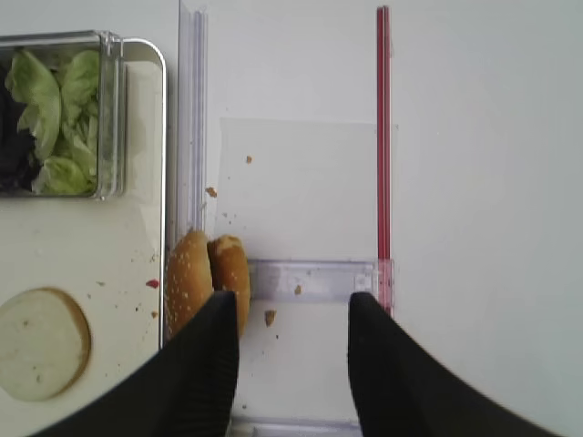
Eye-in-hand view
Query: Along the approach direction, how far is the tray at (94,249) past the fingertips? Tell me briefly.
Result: Estimated 0.262 m.
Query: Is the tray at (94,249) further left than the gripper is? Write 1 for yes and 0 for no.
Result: 1
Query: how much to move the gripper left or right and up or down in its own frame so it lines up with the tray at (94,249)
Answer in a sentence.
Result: Go 0.178 m to the left and 0.112 m down.
